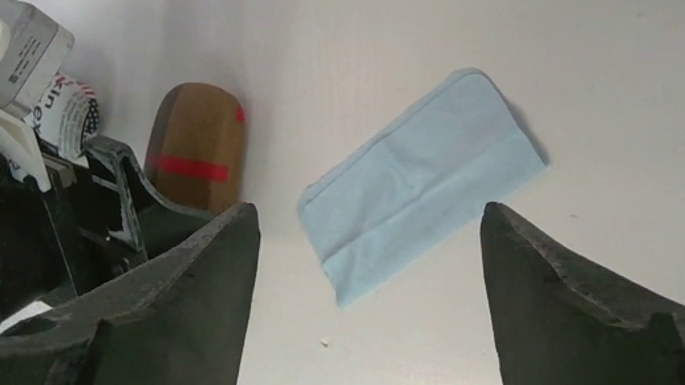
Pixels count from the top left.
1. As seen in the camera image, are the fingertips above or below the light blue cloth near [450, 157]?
Below
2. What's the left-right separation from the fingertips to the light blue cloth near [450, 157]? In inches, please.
Right 1.6 in
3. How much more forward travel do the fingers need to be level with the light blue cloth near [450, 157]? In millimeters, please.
Approx. 98 mm
